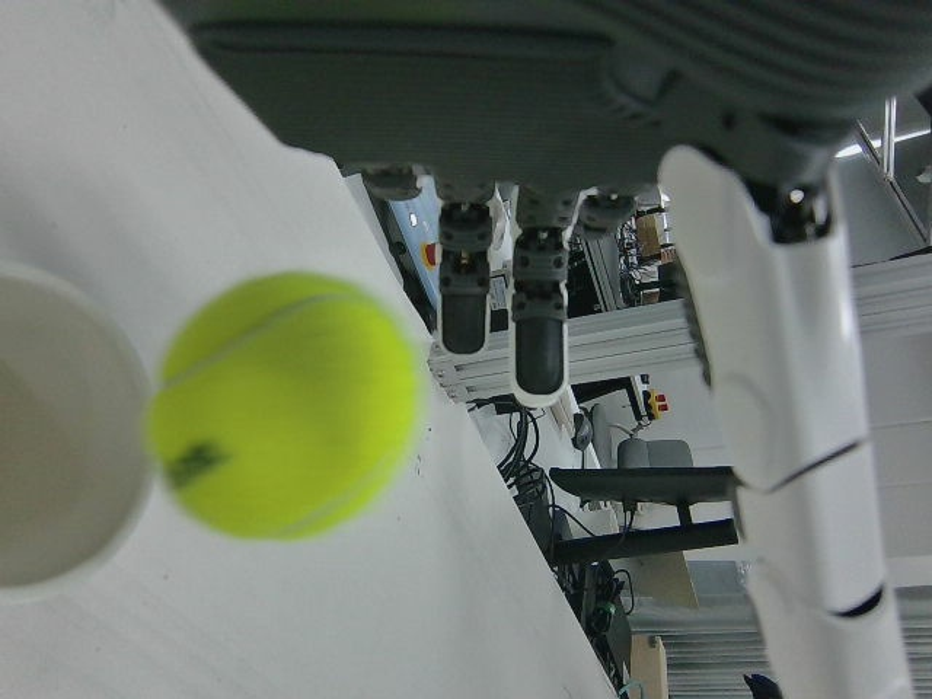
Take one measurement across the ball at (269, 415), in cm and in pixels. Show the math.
Actual size ~ 7.7 cm
Edges: (165, 475), (407, 337)
Apparent size = sqrt((407 - 165)**2 + (475 - 337)**2) = 279 px
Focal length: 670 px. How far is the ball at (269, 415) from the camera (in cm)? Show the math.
Distance = focal length * actual size / apparent size = 670 * 7.7 / 279 = 18.5 cm
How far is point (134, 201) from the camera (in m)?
0.362
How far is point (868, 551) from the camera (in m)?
0.097
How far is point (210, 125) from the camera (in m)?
0.428
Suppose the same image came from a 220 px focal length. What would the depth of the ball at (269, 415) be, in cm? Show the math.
Distance = focal length * actual size / apparent size = 220 * 7.7 / 279 = 6.1 cm
